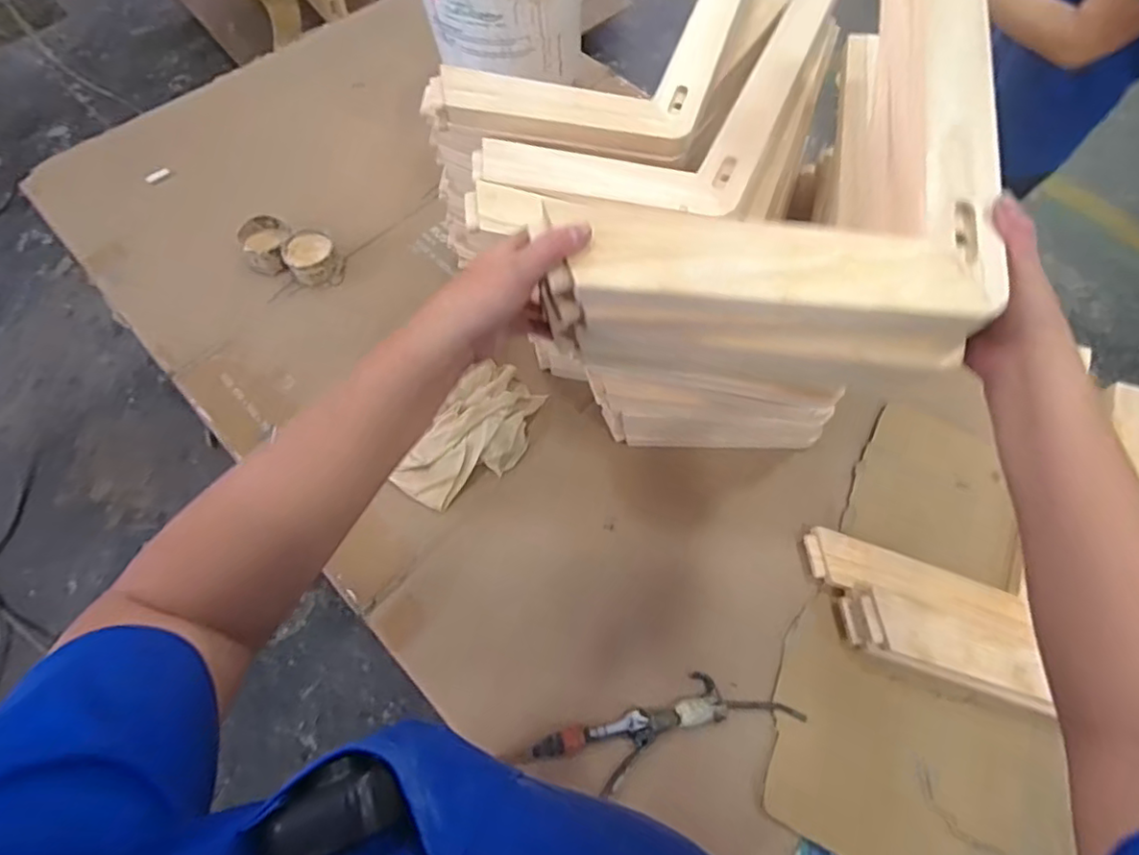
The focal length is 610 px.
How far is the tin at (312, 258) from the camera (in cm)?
101.4
